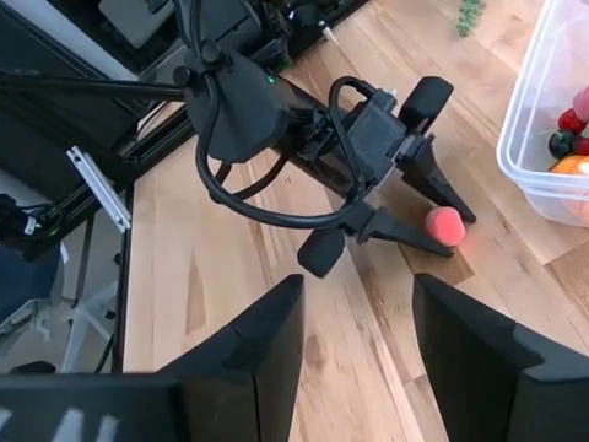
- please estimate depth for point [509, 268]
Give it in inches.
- Depth: 11.4 inches.
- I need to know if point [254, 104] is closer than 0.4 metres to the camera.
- yes
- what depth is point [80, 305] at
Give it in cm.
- 200.7 centimetres.
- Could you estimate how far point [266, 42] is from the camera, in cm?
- Looks like 24.9 centimetres.
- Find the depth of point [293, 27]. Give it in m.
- It's about 0.605 metres away.
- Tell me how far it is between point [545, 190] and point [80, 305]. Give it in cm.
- They're about 217.4 centimetres apart.
